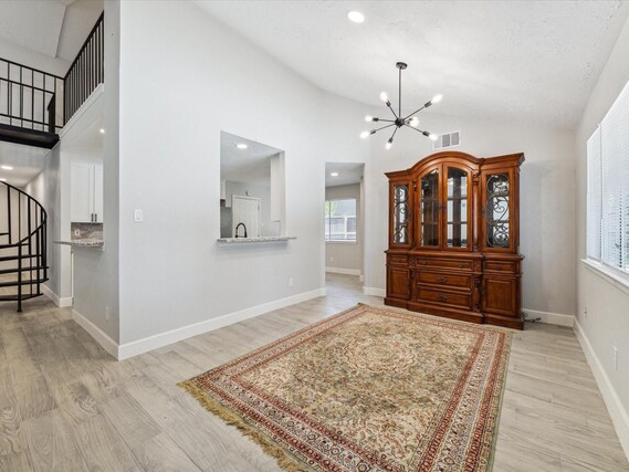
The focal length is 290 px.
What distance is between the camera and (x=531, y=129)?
391 cm

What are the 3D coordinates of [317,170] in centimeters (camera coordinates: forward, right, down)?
(497, 4, -112)

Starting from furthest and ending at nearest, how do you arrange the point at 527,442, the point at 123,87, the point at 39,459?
the point at 123,87 > the point at 527,442 > the point at 39,459

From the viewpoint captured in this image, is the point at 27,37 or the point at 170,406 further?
the point at 27,37

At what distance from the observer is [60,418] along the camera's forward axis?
1.73m

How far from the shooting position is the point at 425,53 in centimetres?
284

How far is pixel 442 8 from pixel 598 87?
59.9 inches

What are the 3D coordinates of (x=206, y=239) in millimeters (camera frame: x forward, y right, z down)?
(3270, -1262, 40)

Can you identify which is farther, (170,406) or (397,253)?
(397,253)

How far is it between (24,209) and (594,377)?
1129cm

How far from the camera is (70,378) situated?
220cm

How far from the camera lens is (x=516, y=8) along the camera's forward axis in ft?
6.58

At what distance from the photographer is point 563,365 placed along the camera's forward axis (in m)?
2.64

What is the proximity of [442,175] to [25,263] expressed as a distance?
10017mm

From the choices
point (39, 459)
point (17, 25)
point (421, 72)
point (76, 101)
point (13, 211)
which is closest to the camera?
point (39, 459)

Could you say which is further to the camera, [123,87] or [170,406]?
[123,87]

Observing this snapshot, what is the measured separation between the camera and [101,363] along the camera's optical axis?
8.10 ft

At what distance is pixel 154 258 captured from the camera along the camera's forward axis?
278cm

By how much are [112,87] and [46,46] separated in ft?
15.4

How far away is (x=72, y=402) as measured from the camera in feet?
6.20

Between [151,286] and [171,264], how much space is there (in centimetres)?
29

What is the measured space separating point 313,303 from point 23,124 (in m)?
6.17

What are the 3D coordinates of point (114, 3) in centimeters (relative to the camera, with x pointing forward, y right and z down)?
(260, -188, -218)
